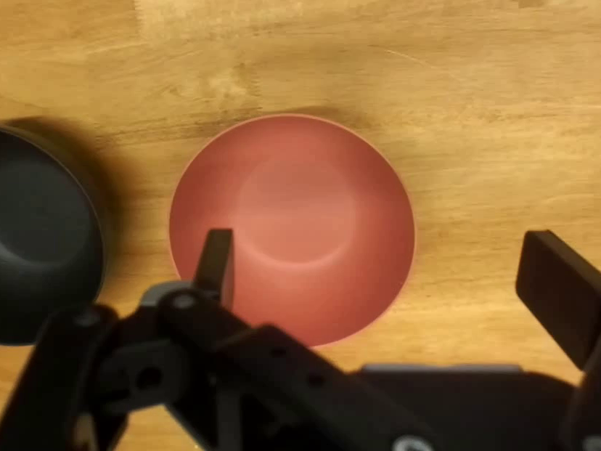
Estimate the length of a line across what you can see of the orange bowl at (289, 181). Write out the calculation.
Physical size ≈ 17.0 cm
Edges: (195, 156), (398, 292)
Size in pixels = √((398 - 195)² + (292 - 156)²) = 244 px
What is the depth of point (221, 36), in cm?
39.2
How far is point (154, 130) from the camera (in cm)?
41.7
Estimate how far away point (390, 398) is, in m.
0.081
